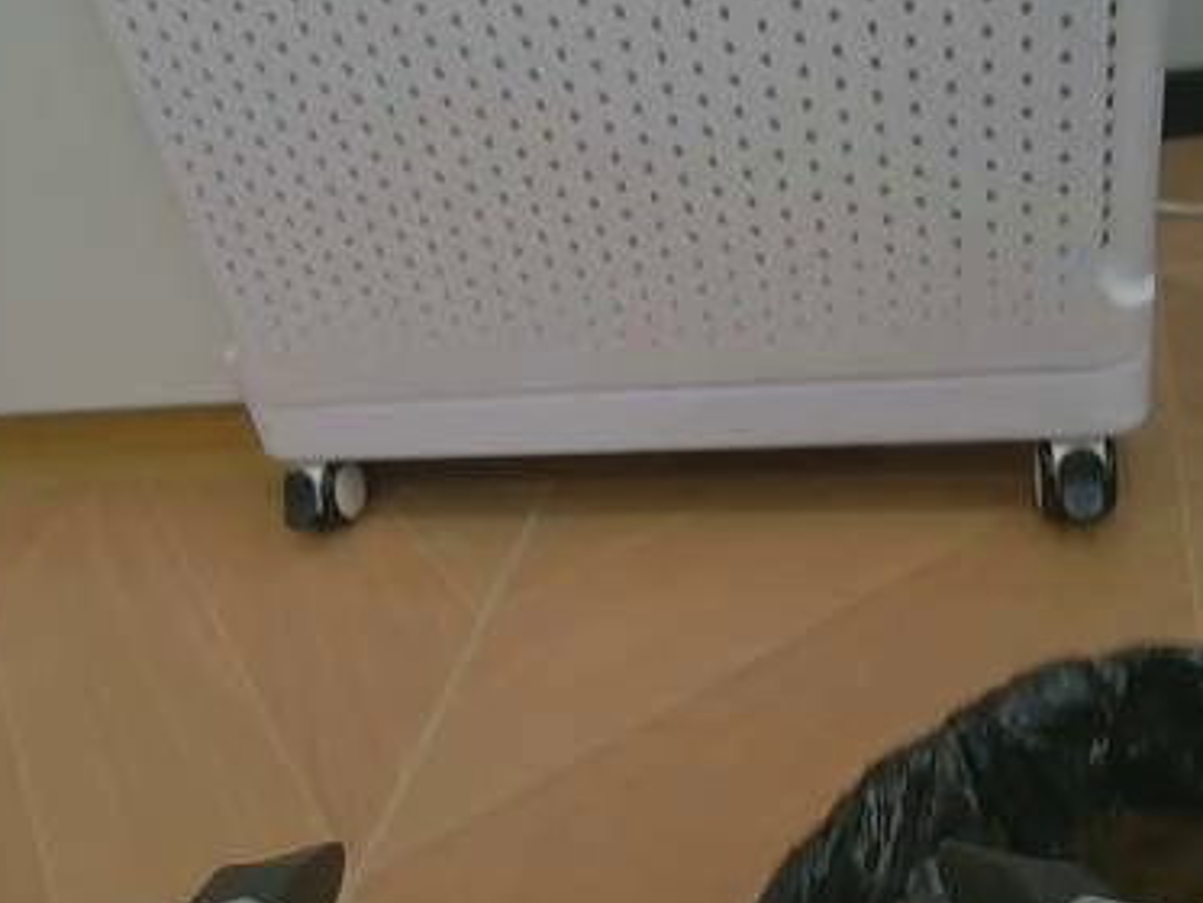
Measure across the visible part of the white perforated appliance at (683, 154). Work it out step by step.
Real span ≈ 52.5 cm
Edges: (166, 154), (1156, 154)
Apparent span = 1156 − 166 = 990 px
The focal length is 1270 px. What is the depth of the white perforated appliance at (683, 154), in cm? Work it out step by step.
Distance = focal length × real span / apparent span = 1270 × 52.5 / 990 = 67.3 cm
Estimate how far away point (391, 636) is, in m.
0.77
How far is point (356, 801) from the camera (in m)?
0.67
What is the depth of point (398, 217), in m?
0.71
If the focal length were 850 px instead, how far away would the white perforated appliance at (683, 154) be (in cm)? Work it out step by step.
Distance = focal length × real span / apparent span = 850 × 52.5 / 990 = 45.1 cm
